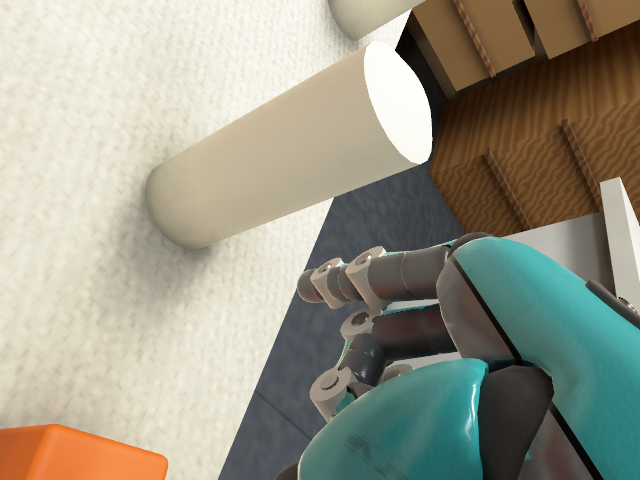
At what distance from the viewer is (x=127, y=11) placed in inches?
11.76

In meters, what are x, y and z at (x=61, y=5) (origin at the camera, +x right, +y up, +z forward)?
(-0.134, 0.122, 0.265)

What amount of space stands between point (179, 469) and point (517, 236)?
1720mm

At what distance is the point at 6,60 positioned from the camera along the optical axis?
0.768 ft

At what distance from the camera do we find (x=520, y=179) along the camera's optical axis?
2.457m

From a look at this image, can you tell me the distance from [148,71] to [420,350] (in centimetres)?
26.0

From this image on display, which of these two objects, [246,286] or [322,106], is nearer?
[322,106]

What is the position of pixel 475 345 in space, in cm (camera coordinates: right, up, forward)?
(2.0, -1.4, 6.7)

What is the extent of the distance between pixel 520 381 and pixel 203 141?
0.226 m

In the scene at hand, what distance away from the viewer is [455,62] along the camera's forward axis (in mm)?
2153

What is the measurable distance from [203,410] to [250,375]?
0.039 metres

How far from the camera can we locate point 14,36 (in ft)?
0.788

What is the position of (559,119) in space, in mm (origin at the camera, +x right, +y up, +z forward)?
(1061, 534, 2257)

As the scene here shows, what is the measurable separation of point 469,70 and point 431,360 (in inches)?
49.53

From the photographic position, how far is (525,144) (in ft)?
7.621

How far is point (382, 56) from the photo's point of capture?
202 millimetres

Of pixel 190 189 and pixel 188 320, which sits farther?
pixel 188 320

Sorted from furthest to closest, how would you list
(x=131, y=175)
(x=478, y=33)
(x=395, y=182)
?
(x=395, y=182)
(x=478, y=33)
(x=131, y=175)

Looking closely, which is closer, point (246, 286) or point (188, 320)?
point (188, 320)

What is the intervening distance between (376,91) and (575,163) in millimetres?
2430

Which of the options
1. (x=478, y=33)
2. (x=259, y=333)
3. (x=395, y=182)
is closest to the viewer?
(x=259, y=333)

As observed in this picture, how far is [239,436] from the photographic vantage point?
1236mm

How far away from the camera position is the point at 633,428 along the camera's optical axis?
0.149ft
